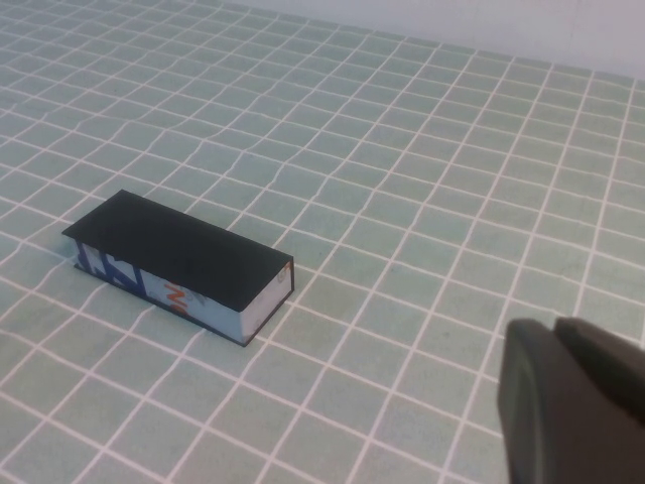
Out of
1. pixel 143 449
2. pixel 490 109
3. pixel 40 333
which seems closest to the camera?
pixel 143 449

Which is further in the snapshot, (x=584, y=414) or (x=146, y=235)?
(x=146, y=235)

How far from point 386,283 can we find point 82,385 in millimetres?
242

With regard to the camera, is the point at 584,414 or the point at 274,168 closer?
the point at 584,414

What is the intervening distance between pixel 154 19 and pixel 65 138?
0.333 meters

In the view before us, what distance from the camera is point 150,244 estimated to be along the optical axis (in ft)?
1.577

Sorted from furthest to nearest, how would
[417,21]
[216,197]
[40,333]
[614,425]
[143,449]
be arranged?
1. [417,21]
2. [216,197]
3. [40,333]
4. [143,449]
5. [614,425]

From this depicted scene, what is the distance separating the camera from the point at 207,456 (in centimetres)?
39.0

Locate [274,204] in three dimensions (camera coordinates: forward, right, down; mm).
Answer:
(585, -44, -49)

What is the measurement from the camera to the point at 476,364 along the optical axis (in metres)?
0.442

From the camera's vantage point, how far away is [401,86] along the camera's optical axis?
2.502 feet

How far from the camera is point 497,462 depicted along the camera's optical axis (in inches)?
15.17

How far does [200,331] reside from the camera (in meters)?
0.466

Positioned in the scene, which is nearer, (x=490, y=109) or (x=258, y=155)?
(x=258, y=155)

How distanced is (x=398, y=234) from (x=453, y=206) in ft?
0.226

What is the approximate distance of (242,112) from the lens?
71.8 centimetres

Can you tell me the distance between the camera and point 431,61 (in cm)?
81.4

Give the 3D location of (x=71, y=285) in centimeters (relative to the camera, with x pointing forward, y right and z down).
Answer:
(50.4, -20.4, 2.5)

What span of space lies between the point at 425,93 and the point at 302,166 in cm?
21.5

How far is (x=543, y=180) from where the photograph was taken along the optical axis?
611mm

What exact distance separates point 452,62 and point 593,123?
0.208m

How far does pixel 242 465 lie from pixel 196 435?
39 millimetres

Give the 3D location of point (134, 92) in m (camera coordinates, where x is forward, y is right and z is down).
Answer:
(0.754, -0.228, -0.199)
